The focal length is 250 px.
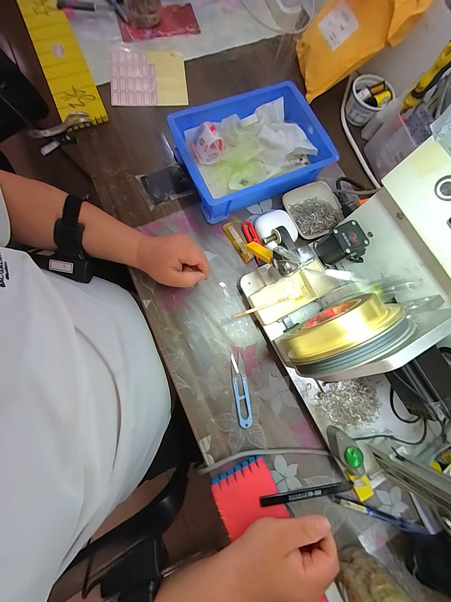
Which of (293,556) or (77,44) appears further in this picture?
(77,44)

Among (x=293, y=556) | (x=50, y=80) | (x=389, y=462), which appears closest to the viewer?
(x=293, y=556)

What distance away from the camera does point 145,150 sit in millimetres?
469

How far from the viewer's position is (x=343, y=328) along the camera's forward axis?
0.230 meters

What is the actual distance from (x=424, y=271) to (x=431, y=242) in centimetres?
7.5

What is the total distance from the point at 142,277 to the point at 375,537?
1.681 ft

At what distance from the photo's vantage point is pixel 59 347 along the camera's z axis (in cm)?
25.2

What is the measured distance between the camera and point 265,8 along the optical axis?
0.501 m

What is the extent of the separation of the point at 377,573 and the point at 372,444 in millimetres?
135

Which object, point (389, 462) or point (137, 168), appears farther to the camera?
point (137, 168)

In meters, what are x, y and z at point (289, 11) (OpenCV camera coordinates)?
(0.144, -0.655, 0.517)

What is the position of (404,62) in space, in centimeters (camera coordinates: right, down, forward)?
(37.2, -49.9, 49.7)

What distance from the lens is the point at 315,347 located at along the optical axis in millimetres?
247

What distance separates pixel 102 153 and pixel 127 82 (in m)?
0.188

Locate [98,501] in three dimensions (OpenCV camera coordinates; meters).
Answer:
(-0.131, 0.201, 0.261)

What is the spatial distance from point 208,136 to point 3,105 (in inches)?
29.60

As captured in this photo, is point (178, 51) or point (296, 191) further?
point (178, 51)

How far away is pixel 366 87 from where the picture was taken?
0.470 m

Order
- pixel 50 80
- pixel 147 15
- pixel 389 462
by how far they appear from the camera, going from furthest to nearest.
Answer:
1. pixel 147 15
2. pixel 50 80
3. pixel 389 462

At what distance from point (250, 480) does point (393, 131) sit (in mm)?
597

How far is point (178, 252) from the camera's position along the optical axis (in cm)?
33.4

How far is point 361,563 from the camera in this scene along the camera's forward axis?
0.349 meters

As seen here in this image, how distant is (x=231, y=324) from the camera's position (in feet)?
1.352
